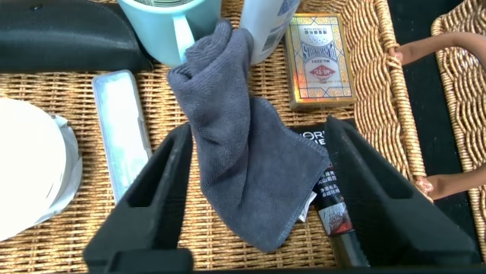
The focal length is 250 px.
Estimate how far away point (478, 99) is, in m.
0.250
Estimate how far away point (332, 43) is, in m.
0.246
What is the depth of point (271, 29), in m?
0.201
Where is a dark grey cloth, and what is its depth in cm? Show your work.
Pixel: (263, 164)
Edges: (186, 51), (295, 220)
Size in the image = √((295 - 186)² + (220 - 51)²) = 201 px
Real size ≈ 15.0 cm
Distance = focal length · real size / size in the image = 250 · 15.0 / 201 = 18.7 cm
